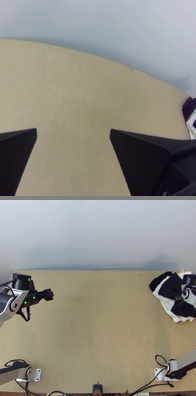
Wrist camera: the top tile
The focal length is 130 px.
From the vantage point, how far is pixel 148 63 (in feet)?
1.786

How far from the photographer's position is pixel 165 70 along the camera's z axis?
1.934 ft

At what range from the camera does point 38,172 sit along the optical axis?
0.233m

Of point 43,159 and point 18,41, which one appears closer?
point 43,159

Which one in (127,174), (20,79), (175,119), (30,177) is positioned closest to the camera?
(127,174)

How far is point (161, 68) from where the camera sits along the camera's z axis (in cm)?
57.8

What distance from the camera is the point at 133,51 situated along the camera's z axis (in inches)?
19.06

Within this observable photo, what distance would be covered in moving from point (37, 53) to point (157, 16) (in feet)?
1.442

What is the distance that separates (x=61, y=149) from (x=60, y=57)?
295 mm

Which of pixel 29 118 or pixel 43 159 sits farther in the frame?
pixel 29 118

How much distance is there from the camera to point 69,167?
0.882 feet

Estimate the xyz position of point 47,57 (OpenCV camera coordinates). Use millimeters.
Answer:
(-164, -137, 376)

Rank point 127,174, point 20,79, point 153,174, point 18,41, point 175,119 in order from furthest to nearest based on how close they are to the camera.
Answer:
point 175,119
point 18,41
point 20,79
point 127,174
point 153,174

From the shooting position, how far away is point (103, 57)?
18.75 inches

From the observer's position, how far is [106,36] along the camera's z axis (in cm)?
41.8

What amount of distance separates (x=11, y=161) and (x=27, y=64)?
0.359 meters

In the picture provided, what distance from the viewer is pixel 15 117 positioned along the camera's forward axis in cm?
26.3

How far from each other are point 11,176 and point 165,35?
0.563m

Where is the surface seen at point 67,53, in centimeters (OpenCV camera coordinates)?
(-10.4, -15.9, 41.6)

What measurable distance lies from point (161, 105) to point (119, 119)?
0.249m

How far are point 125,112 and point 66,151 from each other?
0.225 m

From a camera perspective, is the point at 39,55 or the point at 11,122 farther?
the point at 39,55

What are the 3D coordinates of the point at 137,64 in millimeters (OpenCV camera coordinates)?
(188, -153, 557)
